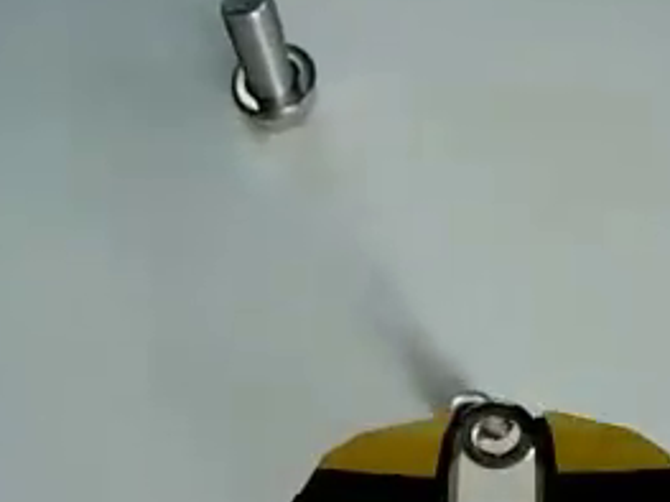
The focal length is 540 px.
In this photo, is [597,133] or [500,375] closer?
[500,375]

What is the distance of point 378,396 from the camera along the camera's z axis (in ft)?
0.599

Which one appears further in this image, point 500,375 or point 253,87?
point 253,87

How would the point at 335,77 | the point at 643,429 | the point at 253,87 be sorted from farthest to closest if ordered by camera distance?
the point at 335,77 → the point at 253,87 → the point at 643,429

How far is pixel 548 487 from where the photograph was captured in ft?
0.274

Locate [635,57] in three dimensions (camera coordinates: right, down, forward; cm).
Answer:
(13.7, -9.0, 21.0)

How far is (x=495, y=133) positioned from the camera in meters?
0.206

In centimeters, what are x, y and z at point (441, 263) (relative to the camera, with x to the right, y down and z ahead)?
(3.9, 0.5, 19.4)

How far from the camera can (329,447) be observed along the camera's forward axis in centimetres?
18.0

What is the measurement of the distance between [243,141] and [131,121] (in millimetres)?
58

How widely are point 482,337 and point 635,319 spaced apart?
59 mm

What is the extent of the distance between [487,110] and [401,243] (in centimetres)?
6.8

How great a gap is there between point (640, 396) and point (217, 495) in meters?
0.157

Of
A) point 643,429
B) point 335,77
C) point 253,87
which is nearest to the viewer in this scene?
point 643,429

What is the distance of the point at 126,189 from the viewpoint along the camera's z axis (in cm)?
21.8

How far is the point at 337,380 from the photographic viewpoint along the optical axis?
0.186 meters

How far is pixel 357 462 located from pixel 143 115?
18.9cm

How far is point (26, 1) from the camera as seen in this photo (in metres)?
0.268

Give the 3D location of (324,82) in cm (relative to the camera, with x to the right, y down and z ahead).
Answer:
(-0.6, -7.1, 22.2)

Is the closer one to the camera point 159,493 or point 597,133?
point 159,493

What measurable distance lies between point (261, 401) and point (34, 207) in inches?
5.38

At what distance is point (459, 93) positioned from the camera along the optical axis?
0.214 m

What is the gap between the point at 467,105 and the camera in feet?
0.695
